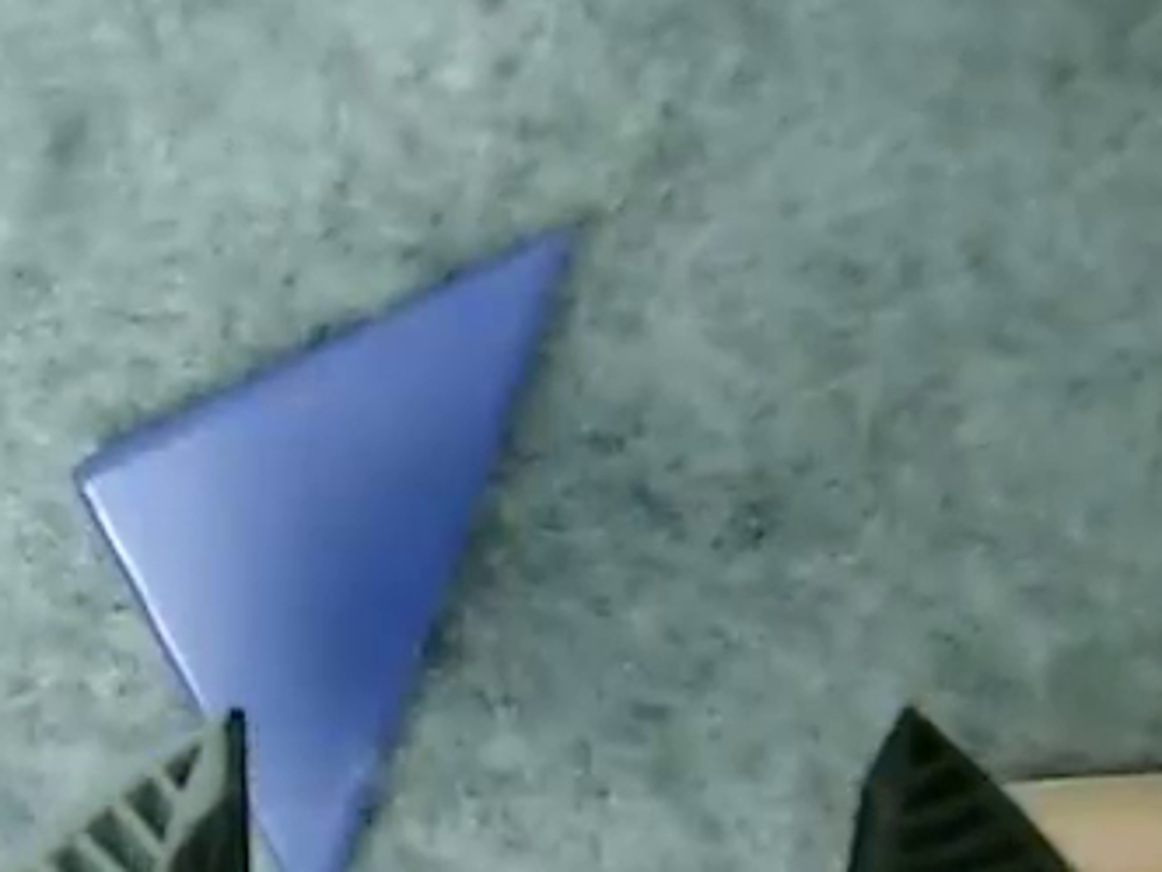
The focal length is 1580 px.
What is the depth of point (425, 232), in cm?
14.3
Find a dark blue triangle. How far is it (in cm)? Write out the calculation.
Position in the image: (281, 520)
Opposite edges: (101, 449), (449, 578)
Size in the image = sqrt((449 - 101)^2 + (578 - 449)^2) = 371 px
True size: about 3.3 cm
Depth = focal length * true size / size in the image = 1580 * 3.3 / 371 = 14.1 cm
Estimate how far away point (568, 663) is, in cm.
15.2
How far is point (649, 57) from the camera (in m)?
0.141
